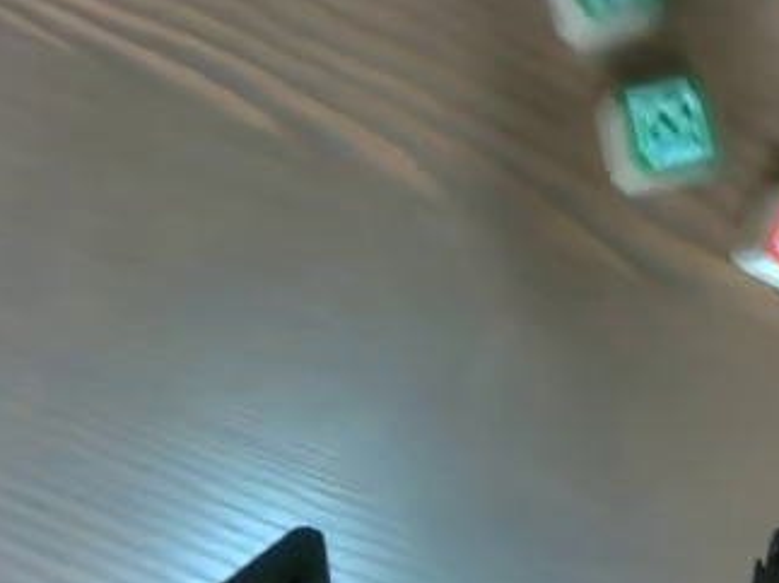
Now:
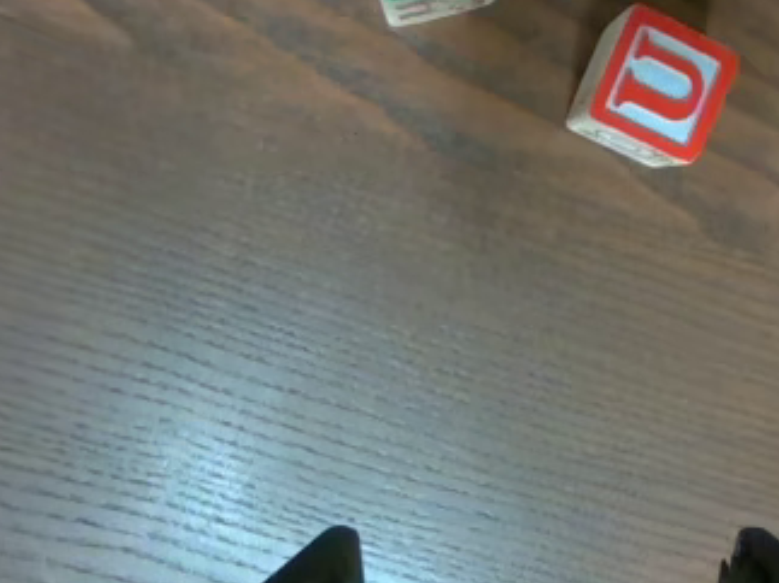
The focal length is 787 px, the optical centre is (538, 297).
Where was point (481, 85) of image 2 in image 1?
[678, 233]
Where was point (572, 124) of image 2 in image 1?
[744, 263]
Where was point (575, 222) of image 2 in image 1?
[740, 333]
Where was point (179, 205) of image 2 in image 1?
[466, 307]
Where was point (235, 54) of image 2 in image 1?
[514, 204]
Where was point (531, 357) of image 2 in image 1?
[705, 432]
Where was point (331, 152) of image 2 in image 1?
[573, 275]
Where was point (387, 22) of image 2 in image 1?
[617, 188]
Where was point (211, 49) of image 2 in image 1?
[498, 200]
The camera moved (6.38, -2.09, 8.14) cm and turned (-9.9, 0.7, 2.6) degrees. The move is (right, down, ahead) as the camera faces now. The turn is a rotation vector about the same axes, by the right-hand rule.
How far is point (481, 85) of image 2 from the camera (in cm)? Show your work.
Same point in image 1: (678, 233)
Lens distortion: small
Without the rotation = (678, 233) rotated by (9.9, -0.7, -2.6) degrees = (666, 87)
Disparity in x = 666 − 481 = 185 px
Pixels from centre = 666 − 538 = 128 px
Depth = (focal length × move right − pixels from centre × move ahead) ÷ disparity = (787 × 6.38 − 128 × 8.14) ÷ 185 = (5021.06 − 1041.92) ÷ 185 = 3979.14 ÷ 185 = 21.5 cm
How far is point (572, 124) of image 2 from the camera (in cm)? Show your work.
Same point in image 1: (744, 263)
Lens distortion: small
Without the rotation = (744, 263) rotated by (9.9, -0.7, -2.6) degrees = (734, 115)
Disparity in x = 734 − 572 = 162 px
Pixels from centre = 734 − 538 = 196 px
Depth = (focal length × move right − pixels from centre × move ahead) ÷ disparity = (787 × 6.38 − 196 × 8.14) ÷ 162 = (5021.06 − 1595.44) ÷ 162 = 3425.62 ÷ 162 = 21.1 cm
